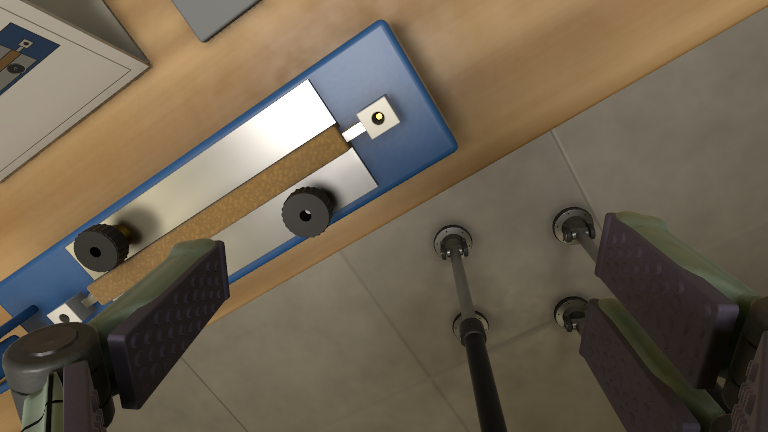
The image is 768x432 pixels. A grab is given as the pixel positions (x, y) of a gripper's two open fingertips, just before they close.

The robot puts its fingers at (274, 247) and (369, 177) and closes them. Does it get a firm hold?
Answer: Yes

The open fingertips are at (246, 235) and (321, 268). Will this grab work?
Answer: No

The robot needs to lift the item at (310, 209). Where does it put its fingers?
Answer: [[275, 182], [349, 224]]

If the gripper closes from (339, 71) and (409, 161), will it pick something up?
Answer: Yes

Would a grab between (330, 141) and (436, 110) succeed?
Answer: Yes

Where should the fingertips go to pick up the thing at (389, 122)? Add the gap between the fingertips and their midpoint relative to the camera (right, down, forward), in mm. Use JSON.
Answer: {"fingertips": [[349, 134], [410, 94]], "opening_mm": 41, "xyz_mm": [-3, -56, 261]}

